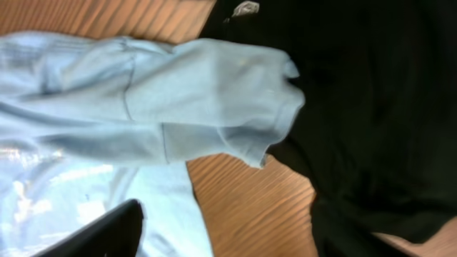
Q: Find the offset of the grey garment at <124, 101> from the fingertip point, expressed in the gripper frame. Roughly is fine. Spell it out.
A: Ninety-nine millimetres left, then two millimetres up, then one hundred forty millimetres forward
